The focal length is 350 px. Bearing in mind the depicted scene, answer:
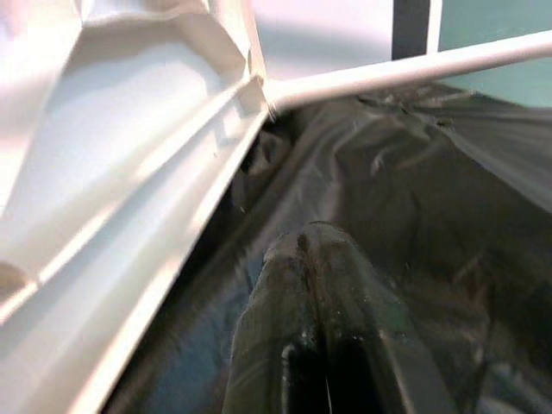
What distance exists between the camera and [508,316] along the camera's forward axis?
0.530 feet

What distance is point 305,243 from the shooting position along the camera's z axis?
7.8 cm

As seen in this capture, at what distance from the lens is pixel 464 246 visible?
20.8 centimetres

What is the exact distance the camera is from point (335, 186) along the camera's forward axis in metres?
0.287

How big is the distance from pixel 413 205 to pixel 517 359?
12.7 cm

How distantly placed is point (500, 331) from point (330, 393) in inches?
5.20

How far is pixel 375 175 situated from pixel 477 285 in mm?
139

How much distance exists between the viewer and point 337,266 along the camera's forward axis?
6.8 centimetres

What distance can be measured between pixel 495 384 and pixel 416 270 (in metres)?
0.067

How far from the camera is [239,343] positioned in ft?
0.198

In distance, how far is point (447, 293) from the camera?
175 mm

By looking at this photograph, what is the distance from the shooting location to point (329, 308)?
0.203ft

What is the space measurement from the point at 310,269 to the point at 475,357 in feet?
0.375

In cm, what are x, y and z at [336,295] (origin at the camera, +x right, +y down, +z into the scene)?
(1.1, 1.7, 6.3)

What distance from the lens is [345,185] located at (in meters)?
0.288

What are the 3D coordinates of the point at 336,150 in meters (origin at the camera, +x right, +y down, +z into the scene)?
(0.061, -0.053, 0.355)

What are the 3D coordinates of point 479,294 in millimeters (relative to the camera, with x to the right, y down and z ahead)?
(102, 46, 174)
